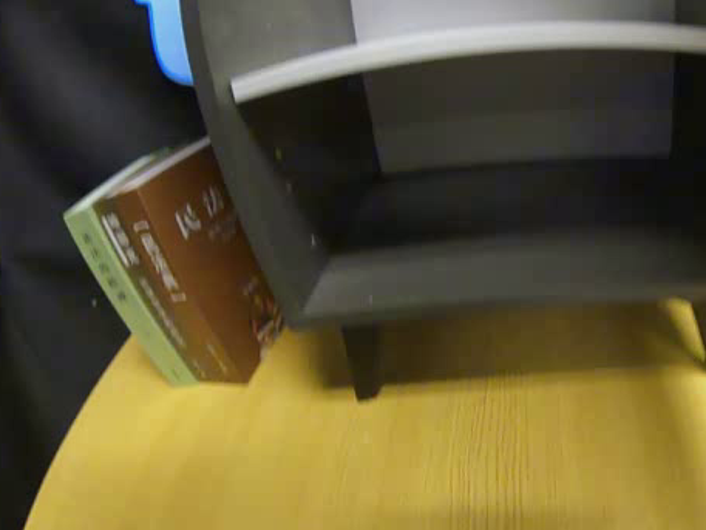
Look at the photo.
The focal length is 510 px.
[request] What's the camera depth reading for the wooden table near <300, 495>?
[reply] 37.1 centimetres
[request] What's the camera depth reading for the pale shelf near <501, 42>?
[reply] 25.9 centimetres
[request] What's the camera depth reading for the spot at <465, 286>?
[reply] 36.3 centimetres
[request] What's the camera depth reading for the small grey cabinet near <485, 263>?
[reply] 38.6 centimetres
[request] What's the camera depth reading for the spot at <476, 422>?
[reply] 37.3 centimetres
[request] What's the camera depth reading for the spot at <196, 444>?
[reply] 46.8 centimetres
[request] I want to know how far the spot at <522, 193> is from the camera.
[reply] 49.2 centimetres
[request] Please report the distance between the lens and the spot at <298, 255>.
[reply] 40.6 centimetres
